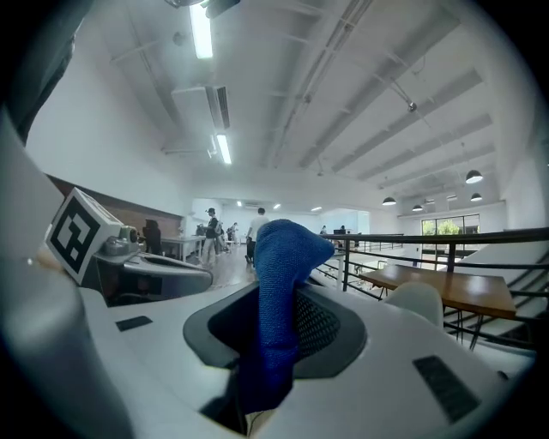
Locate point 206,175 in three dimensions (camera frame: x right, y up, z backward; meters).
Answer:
(-2.381, 1.522, -4.039)

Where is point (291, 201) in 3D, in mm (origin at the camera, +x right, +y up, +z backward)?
(548, 624, -4541)

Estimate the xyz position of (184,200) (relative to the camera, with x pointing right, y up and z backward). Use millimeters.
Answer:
(-2920, 619, -3631)

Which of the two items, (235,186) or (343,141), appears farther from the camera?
(235,186)

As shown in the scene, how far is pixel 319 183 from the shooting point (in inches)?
186.20

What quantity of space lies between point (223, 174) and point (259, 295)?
4712mm

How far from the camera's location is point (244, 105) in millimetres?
2052

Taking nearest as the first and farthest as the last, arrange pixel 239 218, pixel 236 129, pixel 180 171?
pixel 236 129 < pixel 180 171 < pixel 239 218

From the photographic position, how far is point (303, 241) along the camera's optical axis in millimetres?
105

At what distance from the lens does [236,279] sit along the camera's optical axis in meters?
2.653

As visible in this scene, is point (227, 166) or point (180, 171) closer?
point (180, 171)

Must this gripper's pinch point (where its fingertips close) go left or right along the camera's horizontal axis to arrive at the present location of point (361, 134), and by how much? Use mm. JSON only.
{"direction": "right", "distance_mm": 2299}

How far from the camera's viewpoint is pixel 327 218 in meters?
5.165

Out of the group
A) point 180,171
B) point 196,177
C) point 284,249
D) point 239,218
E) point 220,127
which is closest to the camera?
point 284,249

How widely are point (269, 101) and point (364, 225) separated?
5.522m

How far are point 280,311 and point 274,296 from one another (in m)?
0.013

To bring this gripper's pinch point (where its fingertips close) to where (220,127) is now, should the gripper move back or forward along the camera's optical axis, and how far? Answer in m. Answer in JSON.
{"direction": "forward", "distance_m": 1.858}

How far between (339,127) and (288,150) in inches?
63.39

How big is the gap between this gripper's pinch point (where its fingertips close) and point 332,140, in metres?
3.805

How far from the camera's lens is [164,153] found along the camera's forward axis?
2465 mm

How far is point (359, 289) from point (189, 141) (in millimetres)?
4554

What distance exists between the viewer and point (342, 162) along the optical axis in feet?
13.759

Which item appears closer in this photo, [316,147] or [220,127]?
[220,127]

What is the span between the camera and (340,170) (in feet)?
14.775

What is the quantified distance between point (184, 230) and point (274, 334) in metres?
4.663

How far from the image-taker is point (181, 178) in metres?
3.346

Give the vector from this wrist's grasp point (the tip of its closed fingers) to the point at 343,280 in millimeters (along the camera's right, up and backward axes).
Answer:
(1083, -920, -1714)
